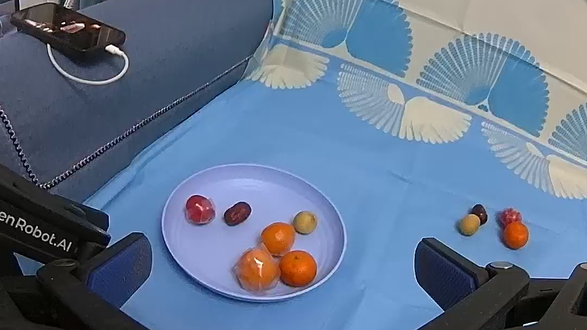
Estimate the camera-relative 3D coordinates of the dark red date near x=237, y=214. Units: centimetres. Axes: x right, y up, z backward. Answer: (-5.4, -7.9, -44.9)
